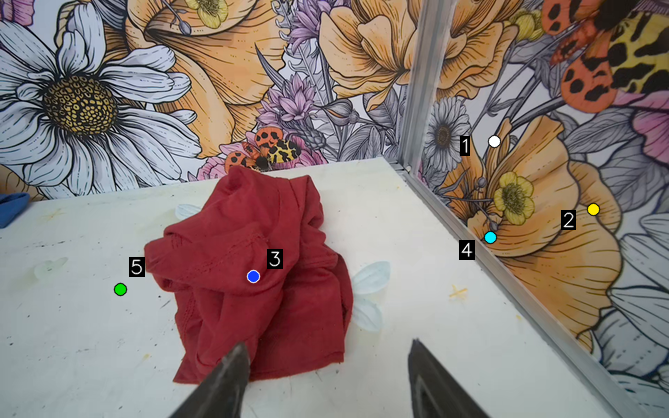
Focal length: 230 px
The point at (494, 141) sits 326 mm from the camera.
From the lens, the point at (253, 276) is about 183 mm away.
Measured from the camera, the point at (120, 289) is 265 mm away.
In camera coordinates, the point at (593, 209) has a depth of 230 mm.
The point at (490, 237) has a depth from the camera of 355 mm.
